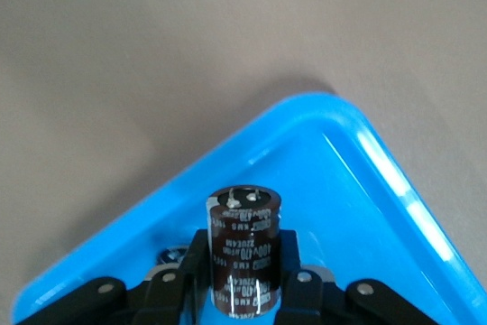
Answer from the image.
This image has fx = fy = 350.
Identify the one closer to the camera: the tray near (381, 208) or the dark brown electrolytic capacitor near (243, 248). dark brown electrolytic capacitor
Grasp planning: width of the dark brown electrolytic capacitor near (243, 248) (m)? 0.027
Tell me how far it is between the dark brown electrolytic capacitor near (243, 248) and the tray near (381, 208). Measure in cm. 12.6
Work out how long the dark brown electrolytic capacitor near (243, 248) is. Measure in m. 0.052
